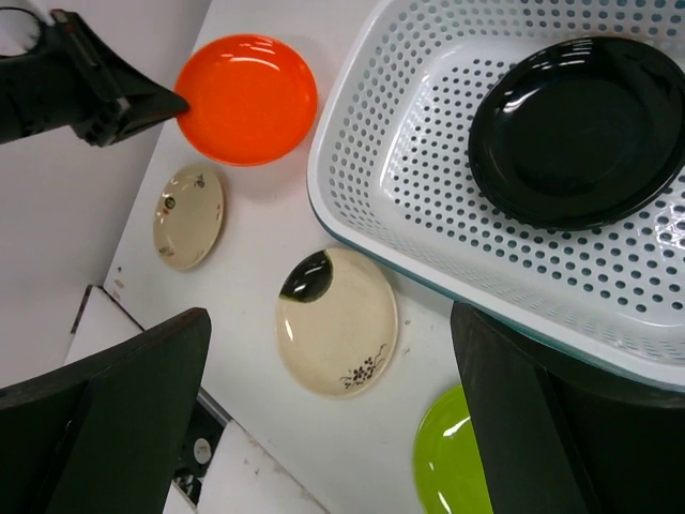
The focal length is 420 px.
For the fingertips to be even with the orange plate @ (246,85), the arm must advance 36.2 cm.
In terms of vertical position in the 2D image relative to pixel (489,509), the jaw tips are further up.
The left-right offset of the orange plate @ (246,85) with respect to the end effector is 10.0 cm left.
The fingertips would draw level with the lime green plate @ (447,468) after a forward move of 1.0 cm.
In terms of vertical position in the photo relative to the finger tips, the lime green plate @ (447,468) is further down.
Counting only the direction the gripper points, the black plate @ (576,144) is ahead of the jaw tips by 19.0 cm.
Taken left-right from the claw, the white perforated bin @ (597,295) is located 19.3 cm right.
